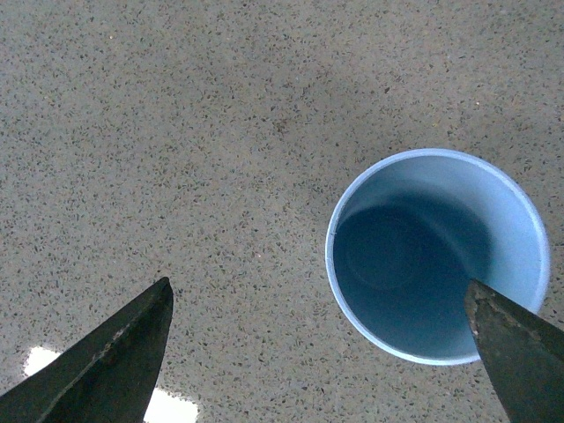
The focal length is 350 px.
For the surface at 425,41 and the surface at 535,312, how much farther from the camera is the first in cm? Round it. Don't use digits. thirteen centimetres
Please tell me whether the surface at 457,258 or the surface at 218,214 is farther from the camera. the surface at 218,214
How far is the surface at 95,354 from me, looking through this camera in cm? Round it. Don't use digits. seven centimetres
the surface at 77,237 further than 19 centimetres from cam yes
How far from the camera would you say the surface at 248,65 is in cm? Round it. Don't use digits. twenty-six centimetres
